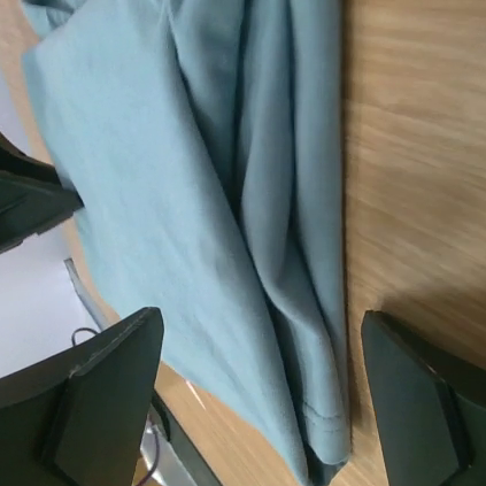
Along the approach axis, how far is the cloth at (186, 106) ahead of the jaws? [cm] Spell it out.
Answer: Five centimetres.
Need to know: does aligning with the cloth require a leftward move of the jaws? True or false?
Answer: True.
